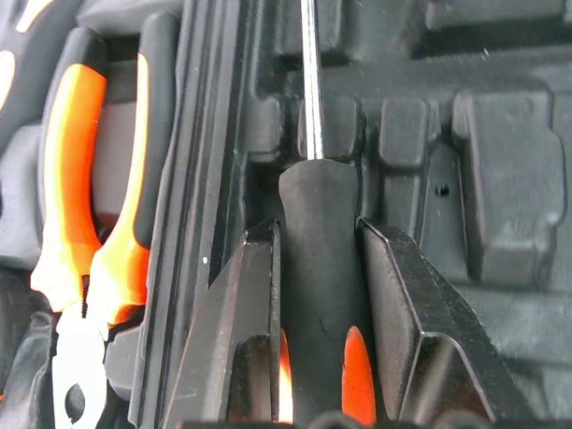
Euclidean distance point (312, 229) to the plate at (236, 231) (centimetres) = plate not found
black-and-orange screwdriver pixel = (317, 259)
point (66, 7) distance to camera (centimetres) = 14.3
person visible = false
camera range to point (526, 290) (centimetres) = 9.1
